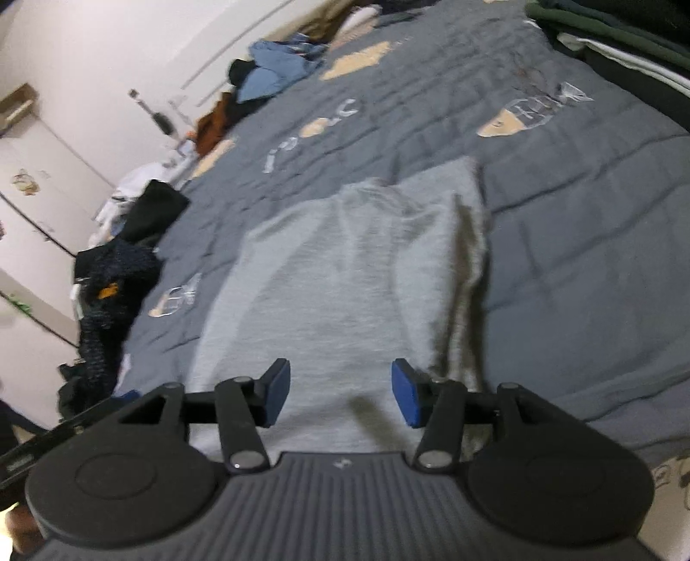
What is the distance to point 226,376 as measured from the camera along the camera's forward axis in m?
0.230

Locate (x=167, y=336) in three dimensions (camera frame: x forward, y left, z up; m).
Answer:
(0.417, 0.255, -0.068)

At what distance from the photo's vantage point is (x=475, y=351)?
180 mm

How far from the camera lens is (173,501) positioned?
42mm

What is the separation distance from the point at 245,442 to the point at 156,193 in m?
0.839

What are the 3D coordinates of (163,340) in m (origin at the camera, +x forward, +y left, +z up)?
(0.422, 0.267, -0.075)

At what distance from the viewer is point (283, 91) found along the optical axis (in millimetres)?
928

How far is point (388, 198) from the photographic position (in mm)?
243

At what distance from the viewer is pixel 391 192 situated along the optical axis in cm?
24.8

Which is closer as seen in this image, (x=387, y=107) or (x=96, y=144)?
(x=387, y=107)

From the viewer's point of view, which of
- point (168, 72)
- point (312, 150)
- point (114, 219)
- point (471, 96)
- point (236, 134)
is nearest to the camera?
point (471, 96)

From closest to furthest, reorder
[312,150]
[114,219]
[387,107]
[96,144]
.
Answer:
[387,107] < [312,150] < [114,219] < [96,144]

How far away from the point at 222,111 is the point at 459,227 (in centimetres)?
116.3

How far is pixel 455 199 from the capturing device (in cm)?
20.7

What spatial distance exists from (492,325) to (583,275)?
68 mm

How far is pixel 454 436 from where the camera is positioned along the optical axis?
0.214 ft

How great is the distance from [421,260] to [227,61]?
188.2 cm

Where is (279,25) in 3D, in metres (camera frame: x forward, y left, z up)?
(1.234, 0.331, 1.382)

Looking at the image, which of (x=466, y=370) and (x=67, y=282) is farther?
(x=67, y=282)

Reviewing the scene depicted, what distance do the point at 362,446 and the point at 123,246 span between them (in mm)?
633

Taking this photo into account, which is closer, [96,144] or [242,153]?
[242,153]

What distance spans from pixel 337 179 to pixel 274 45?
3.458ft

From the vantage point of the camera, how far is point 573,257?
16.4 centimetres
